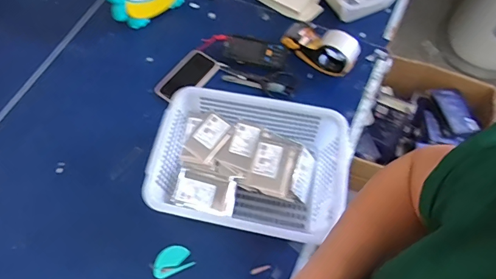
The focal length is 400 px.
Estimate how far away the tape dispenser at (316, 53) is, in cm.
94.3
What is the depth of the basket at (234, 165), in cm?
79.6
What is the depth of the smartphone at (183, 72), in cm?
96.6
